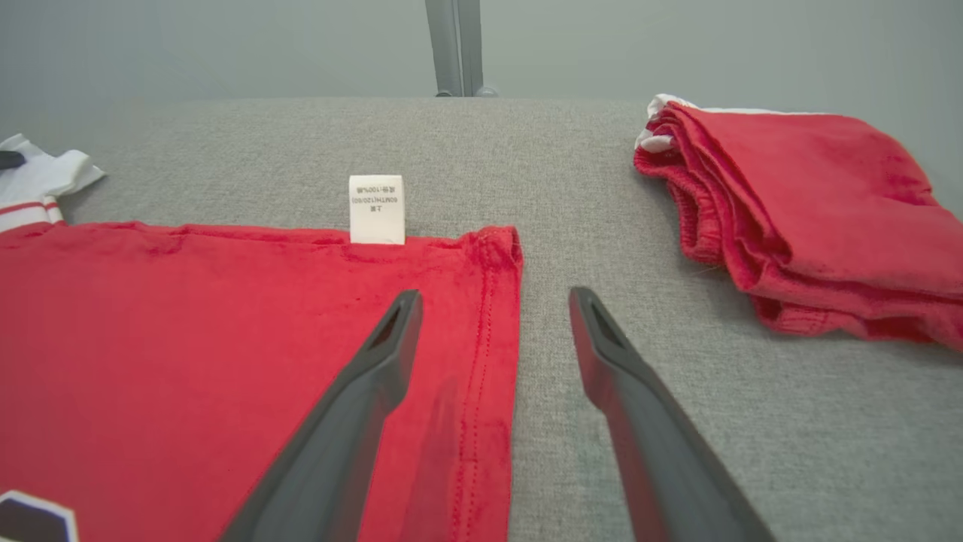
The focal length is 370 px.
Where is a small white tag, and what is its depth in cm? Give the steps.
Pixel: (376, 190)
Endpoints: (377, 175), (377, 243)
Size in the image = 243 - 175 = 68 px
Real size ≈ 3.2 cm
Distance = focal length * real size / size in the image = 370 * 3.2 / 68 = 17.4 cm
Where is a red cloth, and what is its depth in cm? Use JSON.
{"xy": [185, 330], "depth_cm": 16.0}
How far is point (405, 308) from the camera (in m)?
0.097
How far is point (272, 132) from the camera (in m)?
0.275
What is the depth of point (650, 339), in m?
0.156
